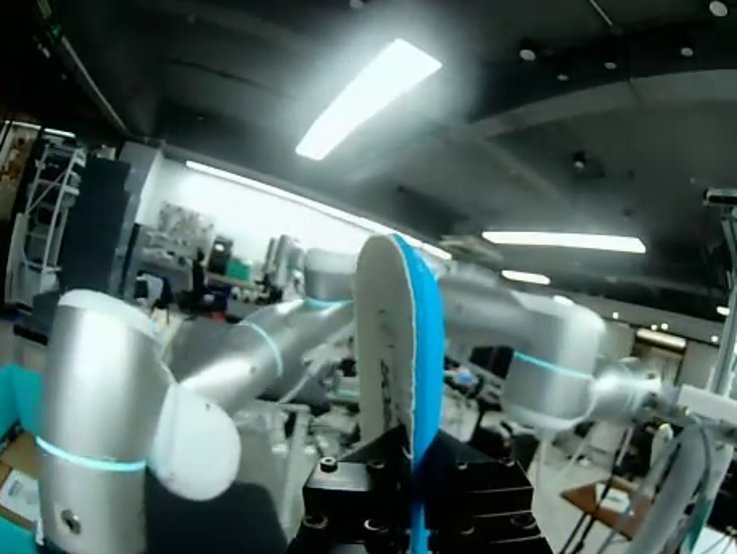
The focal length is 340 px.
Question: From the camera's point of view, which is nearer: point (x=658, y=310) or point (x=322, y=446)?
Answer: point (x=322, y=446)

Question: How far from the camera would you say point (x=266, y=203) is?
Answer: approx. 4.99 m

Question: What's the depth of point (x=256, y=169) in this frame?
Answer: approx. 4.64 m

